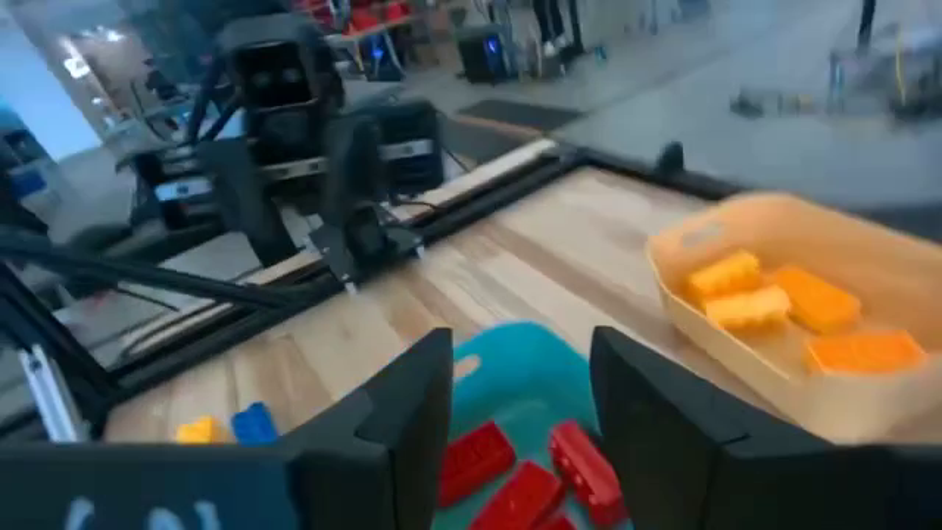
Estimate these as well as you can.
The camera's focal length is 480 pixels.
**Suppose a light puff of air blows the blue block at <253, 426> slightly toward the camera's left. Do the blue block at <253, 426> and the red block at <479, 454> end up closer together or further apart?**
Further apart

**Someone behind the camera has a finger on the red block at <479, 454>. Should I tell them to slide it right or left to reach the blue block at <253, 426>?**
Left

